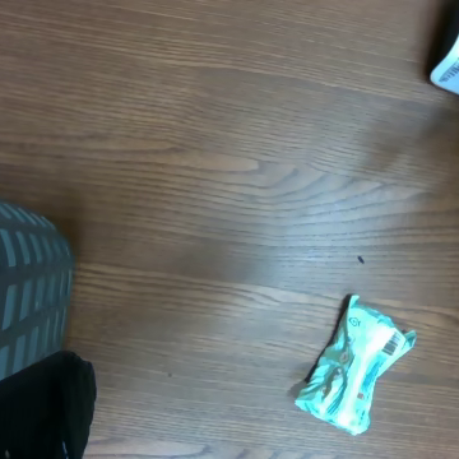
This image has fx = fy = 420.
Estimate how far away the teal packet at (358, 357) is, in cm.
38.9
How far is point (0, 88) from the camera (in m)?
0.380
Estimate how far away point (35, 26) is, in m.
0.385
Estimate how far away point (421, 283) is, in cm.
43.3
